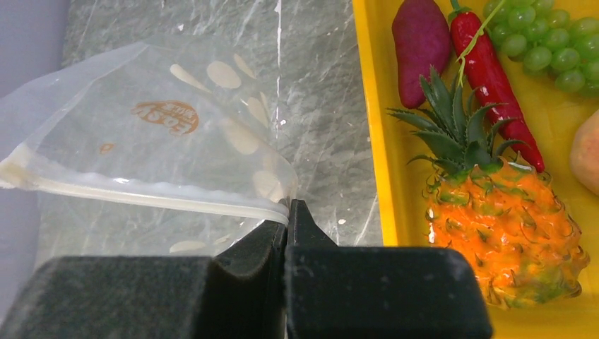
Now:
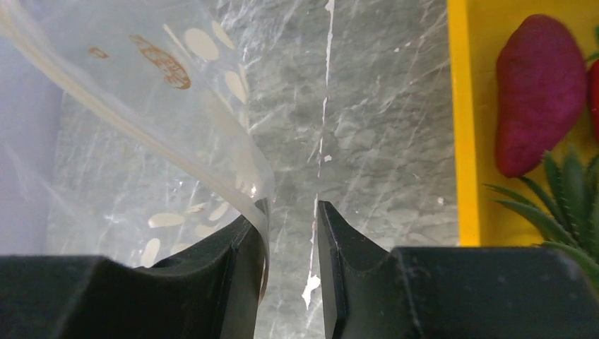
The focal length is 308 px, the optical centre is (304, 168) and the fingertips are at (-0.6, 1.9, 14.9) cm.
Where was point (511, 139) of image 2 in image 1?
[405, 77]
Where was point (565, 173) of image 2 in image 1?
[435, 88]
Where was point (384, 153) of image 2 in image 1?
[325, 111]
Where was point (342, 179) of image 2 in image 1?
[295, 136]
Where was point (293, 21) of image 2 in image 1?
[251, 23]
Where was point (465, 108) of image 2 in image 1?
[369, 66]
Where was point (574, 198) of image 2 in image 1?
[442, 101]
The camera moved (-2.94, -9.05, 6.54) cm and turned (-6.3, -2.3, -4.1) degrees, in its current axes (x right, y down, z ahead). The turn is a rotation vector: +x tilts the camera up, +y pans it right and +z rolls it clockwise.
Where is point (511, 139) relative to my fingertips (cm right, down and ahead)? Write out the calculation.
In image 1: (405, 77)
Lens distortion: small
Corrected for the turn = (405, 77) rotated by (6.3, 2.3, 4.1) degrees = (431, 46)
Shift in y = 46 - 139 = -93 px
Pixels from centre = 46 - 168 = -122 px
Depth = (focal length × move down - pixels from centre × move ahead) / shift = (308 × (-9.05) - (-122) × 6.54) / (-93) = (-2787.4 - (-797.88)) / (-93) = -1989.52 / (-93) = 21.4 cm
Right of the camera = (x - centre x) × depth / focal length = (511 - 304) × 21.4 / 308 = 14.4 cm
Down from the camera = (y - centre y) × depth / focal length = (139 - 168) × 21.4 / 308 = -2.0 cm
From the fingertips = (right, down, depth) - fingertips = (14.4, -2.0, 21.4) - (-0.6, 1.9, 14.9) = (15.0, -3.9, 6.5) cm
Between the fingers? no
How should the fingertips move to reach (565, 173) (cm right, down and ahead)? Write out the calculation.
In image 1: (435, 88)
Lens distortion: small
Corrected for the turn = (435, 88) rotated by (6.3, 2.3, 4.1) degrees = (462, 59)
Shift in y = 59 - 173 = -114 px
Pixels from centre = 59 - 168 = -109 px
Depth = (focal length × move down - pixels from centre × move ahead) / shift = (308 × (-9.05) - (-109) × 6.54) / (-114) = (-2787.4 - (-712.86)) / (-114) = -2074.54 / (-114) = 18.2 cm
Right of the camera ≈ 15.6 cm
Down from the camera ≈ 0.3 cm
From the fingertips = (right, down, depth) - fingertips = (15.6, 0.3, 18.2) - (-0.6, 1.9, 14.9) = (16.2, -1.6, 3.3) cm
Between the fingers? no
